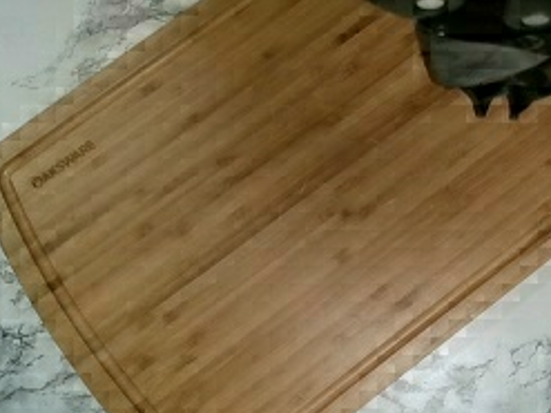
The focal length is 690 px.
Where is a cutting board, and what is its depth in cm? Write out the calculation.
Position in the image: (284, 219)
Endpoints: (161, 30), (419, 358)
Size in pixels = √((419 - 161)² + (358 - 30)²) = 417 px
True size ≈ 29.3 cm
Depth = focal length · true size / size in pixels = 690 · 29.3 / 417 = 48.5 cm
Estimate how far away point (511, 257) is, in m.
0.47
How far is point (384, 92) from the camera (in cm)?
48.5
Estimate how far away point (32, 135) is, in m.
0.48
